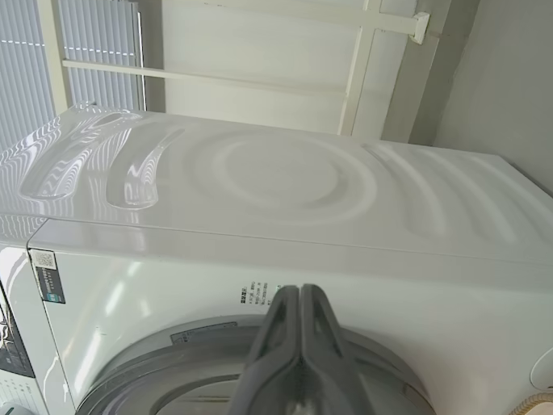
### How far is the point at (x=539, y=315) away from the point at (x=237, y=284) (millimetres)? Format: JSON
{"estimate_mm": 343}

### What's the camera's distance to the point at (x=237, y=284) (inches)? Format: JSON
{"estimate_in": 16.2}

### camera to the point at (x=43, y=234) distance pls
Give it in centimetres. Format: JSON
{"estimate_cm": 42.1}

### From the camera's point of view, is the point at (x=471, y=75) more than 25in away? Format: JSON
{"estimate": true}

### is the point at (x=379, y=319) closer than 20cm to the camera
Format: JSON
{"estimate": false}

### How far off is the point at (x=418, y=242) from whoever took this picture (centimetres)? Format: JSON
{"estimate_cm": 49.7}

